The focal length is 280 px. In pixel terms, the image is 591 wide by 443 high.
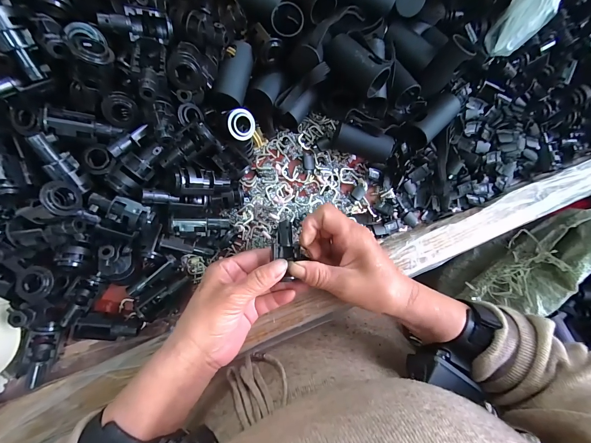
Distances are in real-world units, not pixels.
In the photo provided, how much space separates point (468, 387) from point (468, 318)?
6.2 cm

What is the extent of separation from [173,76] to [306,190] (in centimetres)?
16.6

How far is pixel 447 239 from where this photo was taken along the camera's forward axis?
322mm

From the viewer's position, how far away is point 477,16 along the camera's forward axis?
335 millimetres

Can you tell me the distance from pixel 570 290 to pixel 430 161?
0.226m

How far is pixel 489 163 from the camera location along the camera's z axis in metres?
0.328

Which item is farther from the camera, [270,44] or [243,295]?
[270,44]

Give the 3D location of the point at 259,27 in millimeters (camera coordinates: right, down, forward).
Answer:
(-36, -190, 272)

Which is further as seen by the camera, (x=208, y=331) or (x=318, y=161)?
(x=318, y=161)

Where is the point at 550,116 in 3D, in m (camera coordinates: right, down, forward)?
(0.318, -0.131, 0.345)

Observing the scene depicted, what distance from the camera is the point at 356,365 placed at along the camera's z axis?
0.257 m

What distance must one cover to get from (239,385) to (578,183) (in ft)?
1.526

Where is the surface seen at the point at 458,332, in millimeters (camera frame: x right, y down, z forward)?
(142, 97, 242)

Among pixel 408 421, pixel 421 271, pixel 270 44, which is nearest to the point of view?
pixel 408 421

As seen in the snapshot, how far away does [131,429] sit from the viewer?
190mm

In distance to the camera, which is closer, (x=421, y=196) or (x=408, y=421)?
(x=408, y=421)

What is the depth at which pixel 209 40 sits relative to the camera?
0.251 meters

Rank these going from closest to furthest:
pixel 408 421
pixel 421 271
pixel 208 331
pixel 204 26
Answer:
1. pixel 408 421
2. pixel 208 331
3. pixel 204 26
4. pixel 421 271

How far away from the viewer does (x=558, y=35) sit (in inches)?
13.73

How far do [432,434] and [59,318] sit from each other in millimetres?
310

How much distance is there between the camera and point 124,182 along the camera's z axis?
0.757 feet

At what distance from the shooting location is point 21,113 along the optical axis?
223mm

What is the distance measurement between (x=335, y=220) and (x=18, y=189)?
24.7cm
